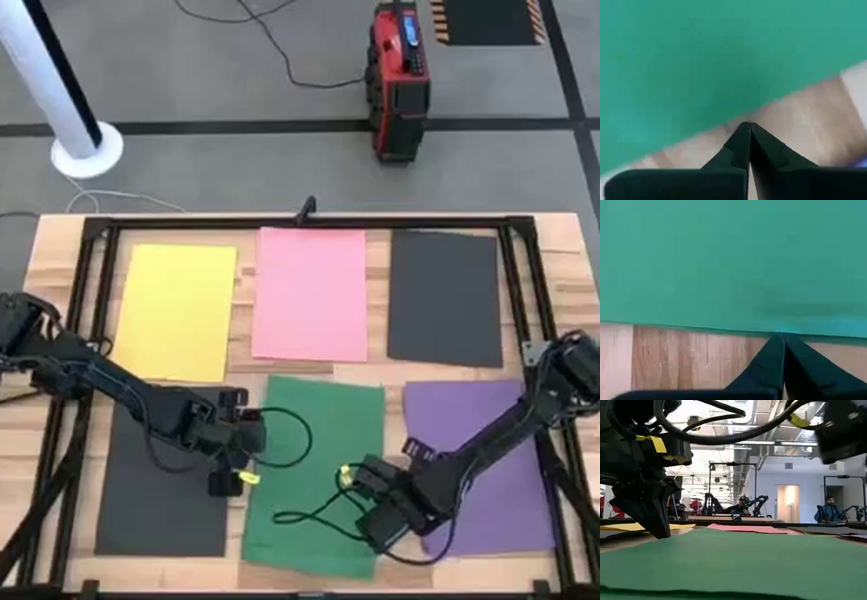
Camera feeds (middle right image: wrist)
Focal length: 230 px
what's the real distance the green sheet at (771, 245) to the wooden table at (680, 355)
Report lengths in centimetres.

6.8

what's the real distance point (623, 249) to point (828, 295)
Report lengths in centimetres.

10.2

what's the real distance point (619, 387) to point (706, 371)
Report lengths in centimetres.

4.0

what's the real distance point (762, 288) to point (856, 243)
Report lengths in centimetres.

5.2

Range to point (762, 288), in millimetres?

109

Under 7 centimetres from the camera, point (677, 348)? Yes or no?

No.

